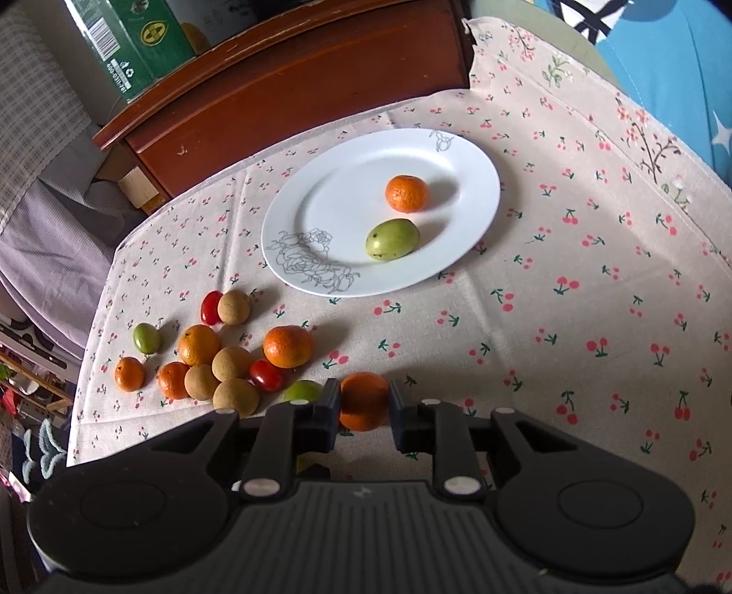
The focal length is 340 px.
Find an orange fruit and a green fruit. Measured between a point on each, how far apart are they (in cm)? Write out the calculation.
Orange fruit: at (288, 347), depth ~ 20.4 cm
Green fruit: at (395, 238), depth ~ 22.1 cm
Difference across the image ~ 9.7 cm
Depth difference = 22.1 - 20.4 = 1.7 cm
Total distance = sqrt(difference across the image**2 + depth difference**2) = sqrt(9.7**2 + 1.7**2) = 9.8 cm
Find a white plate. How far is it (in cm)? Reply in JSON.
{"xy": [319, 221], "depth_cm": 28.8}
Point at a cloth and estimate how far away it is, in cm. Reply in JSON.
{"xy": [585, 316], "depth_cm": 17.1}
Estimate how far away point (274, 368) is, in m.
0.211
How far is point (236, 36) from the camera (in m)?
0.253
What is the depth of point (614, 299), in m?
0.169
